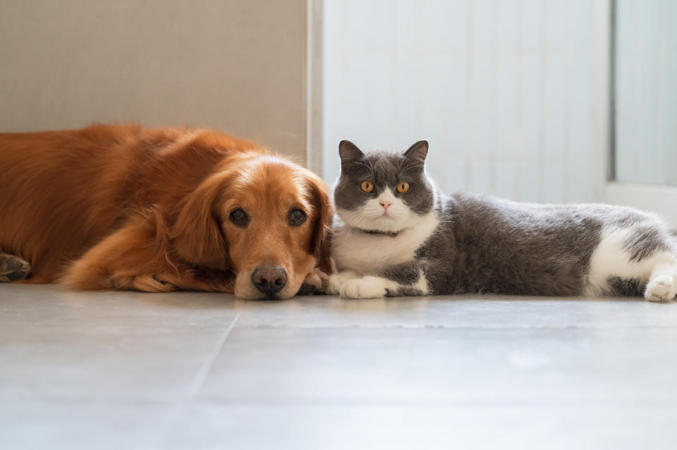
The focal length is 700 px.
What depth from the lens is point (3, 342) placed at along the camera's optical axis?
142 centimetres

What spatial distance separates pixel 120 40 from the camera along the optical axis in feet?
10.3

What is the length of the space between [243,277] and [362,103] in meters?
1.89

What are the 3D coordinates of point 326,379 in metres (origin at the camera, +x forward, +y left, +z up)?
(1.16, 0.02, -0.25)

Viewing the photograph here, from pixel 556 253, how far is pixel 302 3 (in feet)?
5.50

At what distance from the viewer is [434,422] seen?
0.97m

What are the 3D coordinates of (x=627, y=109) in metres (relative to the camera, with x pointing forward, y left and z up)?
(3.94, -1.61, 0.65)

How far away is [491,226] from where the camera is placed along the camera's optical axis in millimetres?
2203

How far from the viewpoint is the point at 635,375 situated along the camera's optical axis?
1185mm

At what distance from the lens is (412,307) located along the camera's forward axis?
6.07 ft

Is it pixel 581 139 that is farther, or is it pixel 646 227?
pixel 581 139

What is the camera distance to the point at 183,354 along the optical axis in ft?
4.35

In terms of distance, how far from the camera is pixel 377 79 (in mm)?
3688

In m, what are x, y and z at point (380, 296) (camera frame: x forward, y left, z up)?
(2.04, -0.12, -0.21)

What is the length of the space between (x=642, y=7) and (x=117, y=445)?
3.75m

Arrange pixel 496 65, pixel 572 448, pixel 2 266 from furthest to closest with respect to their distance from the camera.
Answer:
pixel 496 65, pixel 2 266, pixel 572 448

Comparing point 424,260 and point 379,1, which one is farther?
point 379,1

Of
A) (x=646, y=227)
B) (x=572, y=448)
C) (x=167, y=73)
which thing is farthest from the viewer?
(x=167, y=73)

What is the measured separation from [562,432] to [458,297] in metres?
1.15

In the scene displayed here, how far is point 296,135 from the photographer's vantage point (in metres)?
3.15

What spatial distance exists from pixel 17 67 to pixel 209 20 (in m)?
0.87

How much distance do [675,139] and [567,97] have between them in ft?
2.10

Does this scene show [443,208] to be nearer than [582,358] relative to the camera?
No
